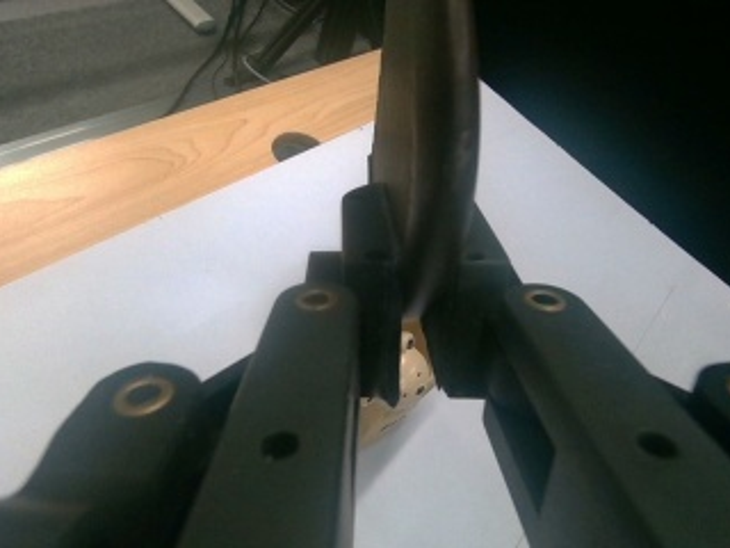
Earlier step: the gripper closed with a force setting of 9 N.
Q: What's the z-distance of pixel (65, 199) from the camera in millimetres? Tell me briefly.
A: 340 mm or so.
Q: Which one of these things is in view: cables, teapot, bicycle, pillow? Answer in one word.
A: Cables
Q: Compute the depth of pixel (185, 28) in camera coordinates. Report lengths in millimetres. Answer in a sentence.
A: I'd say 1487 mm.
Q: Range to pixel (249, 224) in millimetres? Tell me briefly.
A: Somewhere near 349 mm.
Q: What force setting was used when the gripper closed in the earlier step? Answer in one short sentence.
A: The gripper closed with a force setting of 9 N.
Q: Pixel (614, 261) or the dark curved utensil at (427, 138), farther from camera? Tell me briefly.
A: Pixel (614, 261), I'd say.
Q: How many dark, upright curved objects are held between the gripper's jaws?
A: There is one dark curved object held between the jaws.
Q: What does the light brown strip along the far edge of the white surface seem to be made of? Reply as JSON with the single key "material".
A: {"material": "wood"}
